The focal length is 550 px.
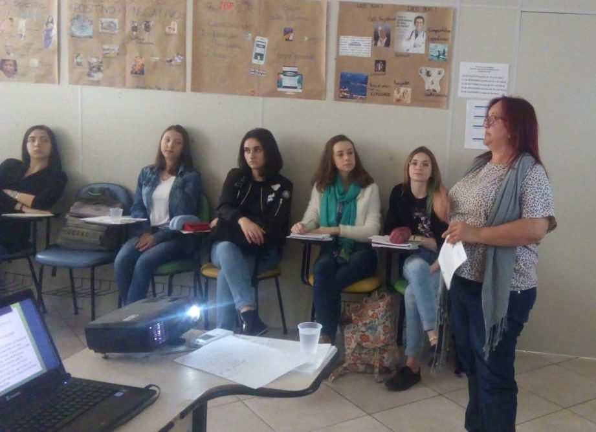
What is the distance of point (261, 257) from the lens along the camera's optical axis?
3412 millimetres

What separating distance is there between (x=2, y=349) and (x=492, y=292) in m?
1.45

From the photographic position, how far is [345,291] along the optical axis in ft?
10.5

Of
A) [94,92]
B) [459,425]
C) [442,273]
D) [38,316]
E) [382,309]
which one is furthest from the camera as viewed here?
[94,92]

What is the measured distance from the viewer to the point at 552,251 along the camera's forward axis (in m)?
3.41

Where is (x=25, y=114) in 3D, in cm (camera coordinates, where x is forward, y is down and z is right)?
(388, -72, -192)

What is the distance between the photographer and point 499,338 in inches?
73.2

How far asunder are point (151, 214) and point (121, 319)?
7.71 feet

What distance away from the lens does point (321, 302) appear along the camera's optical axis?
122 inches

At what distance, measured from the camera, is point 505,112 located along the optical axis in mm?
1925

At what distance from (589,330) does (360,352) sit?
60.2 inches

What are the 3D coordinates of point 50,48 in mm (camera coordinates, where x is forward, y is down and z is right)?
(3795, -1157, -1707)

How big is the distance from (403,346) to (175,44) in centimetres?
247

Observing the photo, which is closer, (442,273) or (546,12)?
(442,273)

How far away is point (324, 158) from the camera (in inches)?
138

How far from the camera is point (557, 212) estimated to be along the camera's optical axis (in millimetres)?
3391

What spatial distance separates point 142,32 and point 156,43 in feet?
0.41

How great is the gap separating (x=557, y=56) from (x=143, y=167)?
275cm

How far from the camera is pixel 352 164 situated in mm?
3420

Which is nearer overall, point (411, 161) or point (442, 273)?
point (442, 273)

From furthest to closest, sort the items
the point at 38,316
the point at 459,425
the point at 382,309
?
the point at 382,309 > the point at 459,425 > the point at 38,316

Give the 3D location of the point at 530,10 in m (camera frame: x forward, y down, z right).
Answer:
(3.34, -1.25, 1.41)

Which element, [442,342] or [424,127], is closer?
[442,342]
